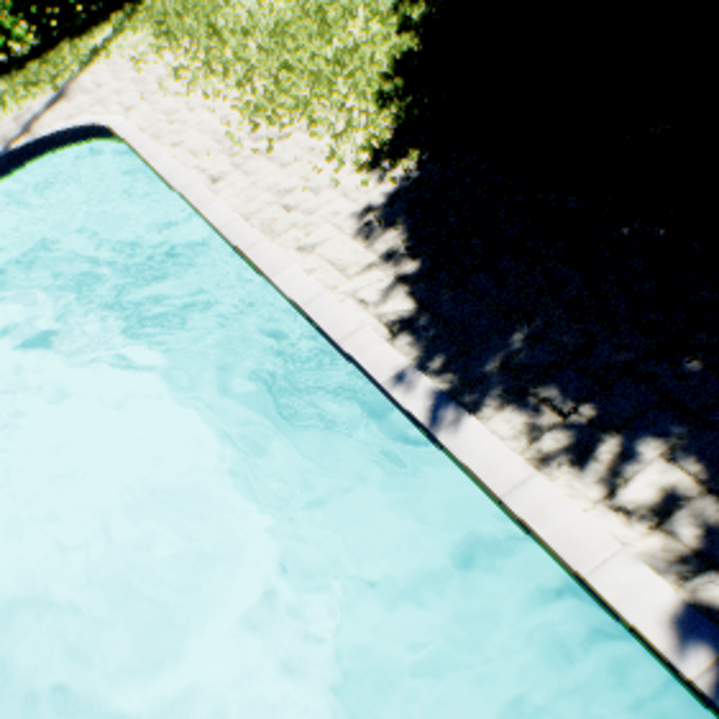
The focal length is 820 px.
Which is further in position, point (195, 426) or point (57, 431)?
point (57, 431)

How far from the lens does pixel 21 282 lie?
17.3 meters

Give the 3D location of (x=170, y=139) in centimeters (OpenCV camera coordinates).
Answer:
(-303, -348, 1316)

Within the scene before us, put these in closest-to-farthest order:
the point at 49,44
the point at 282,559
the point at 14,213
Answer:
the point at 282,559 → the point at 14,213 → the point at 49,44

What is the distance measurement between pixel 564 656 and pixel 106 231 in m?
13.7

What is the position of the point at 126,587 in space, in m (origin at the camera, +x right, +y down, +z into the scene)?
(-2.80, 2.76, 9.69)

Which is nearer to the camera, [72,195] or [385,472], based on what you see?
[385,472]

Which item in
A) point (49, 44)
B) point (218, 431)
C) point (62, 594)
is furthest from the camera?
point (49, 44)

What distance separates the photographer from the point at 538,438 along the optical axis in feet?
18.9

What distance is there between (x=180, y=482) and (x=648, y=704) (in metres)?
6.99

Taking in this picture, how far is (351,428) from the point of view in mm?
10324

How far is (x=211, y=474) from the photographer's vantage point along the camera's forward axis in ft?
35.2

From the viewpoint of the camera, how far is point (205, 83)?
1439 centimetres

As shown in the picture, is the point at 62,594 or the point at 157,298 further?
the point at 157,298

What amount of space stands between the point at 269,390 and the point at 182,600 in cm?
351

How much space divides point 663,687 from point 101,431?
32.3 ft

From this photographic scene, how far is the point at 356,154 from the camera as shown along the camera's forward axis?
1009 centimetres

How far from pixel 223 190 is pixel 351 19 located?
5.03 m

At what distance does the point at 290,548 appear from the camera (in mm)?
9108

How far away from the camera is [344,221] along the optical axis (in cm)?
908

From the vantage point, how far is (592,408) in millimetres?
5775

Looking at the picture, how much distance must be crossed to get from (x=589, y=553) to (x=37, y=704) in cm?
682

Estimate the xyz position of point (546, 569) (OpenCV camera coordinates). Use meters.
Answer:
(1.31, 1.49, 5.73)
